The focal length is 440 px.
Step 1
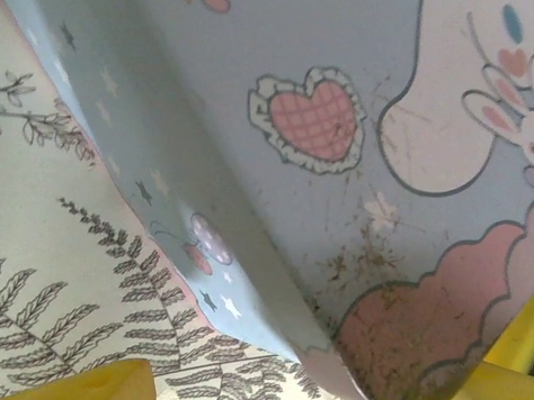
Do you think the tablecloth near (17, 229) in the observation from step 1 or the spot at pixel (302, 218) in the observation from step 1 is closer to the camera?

the spot at pixel (302, 218) in the observation from step 1

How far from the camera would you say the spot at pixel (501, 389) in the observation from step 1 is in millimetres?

71 millimetres

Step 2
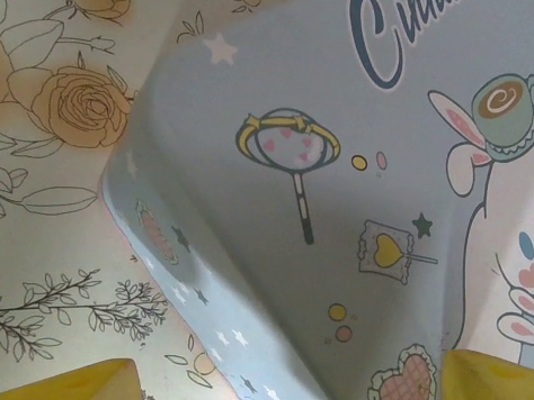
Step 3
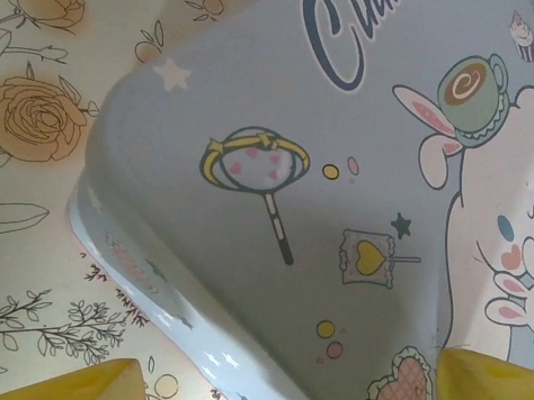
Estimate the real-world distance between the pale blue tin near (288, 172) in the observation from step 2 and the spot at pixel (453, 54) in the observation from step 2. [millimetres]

63 millimetres

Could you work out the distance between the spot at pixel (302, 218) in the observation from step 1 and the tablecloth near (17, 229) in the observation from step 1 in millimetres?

81 millimetres

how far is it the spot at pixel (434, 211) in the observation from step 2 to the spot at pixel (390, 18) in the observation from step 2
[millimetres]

48 millimetres

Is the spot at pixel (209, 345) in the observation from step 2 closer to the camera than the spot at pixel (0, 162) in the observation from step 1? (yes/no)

no

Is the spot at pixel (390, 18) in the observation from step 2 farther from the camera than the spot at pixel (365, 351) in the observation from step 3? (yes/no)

yes

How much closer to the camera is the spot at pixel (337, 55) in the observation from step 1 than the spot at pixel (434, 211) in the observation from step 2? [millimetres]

35 millimetres

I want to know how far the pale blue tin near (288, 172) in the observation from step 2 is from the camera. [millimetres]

85 millimetres

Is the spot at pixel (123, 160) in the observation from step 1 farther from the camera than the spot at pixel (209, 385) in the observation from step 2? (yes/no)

no

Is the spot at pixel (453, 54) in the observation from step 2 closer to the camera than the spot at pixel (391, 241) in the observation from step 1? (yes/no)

no

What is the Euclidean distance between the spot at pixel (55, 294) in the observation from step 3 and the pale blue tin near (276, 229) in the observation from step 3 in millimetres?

80 millimetres

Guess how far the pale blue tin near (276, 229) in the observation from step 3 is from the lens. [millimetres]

80 millimetres

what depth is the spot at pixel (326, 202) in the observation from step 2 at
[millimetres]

88 millimetres

